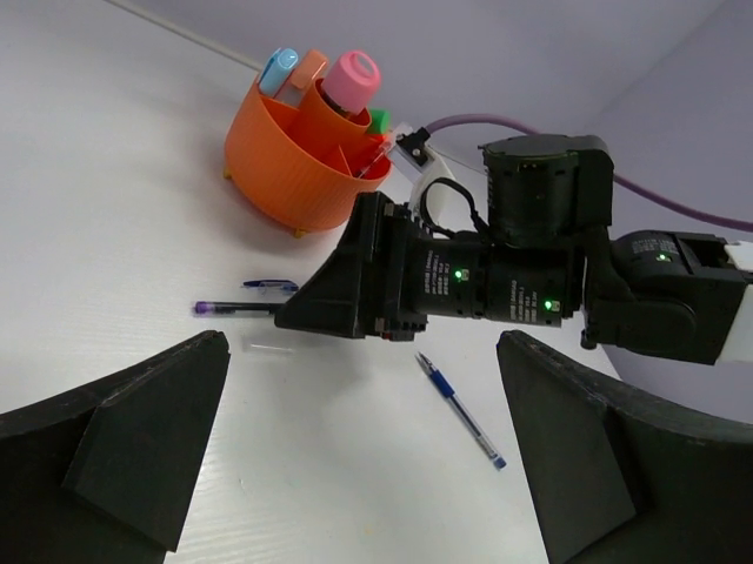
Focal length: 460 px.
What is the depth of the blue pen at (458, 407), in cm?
44.4
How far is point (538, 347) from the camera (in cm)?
12.1
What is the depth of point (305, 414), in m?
0.346
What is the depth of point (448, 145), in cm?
86.9
